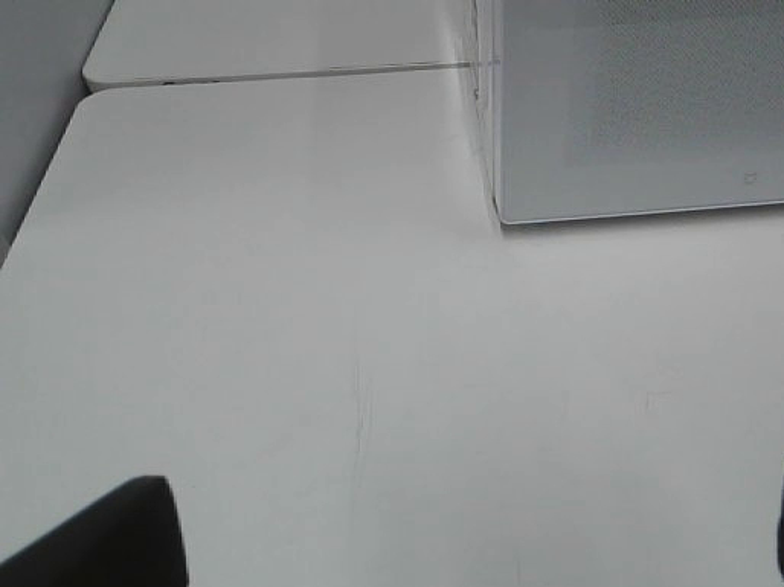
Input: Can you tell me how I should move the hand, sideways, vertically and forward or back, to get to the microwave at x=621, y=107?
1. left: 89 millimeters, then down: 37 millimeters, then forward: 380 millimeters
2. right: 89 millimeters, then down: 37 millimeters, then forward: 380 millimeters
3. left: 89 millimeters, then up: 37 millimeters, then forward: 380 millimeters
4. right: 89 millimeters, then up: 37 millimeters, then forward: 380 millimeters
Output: 4.
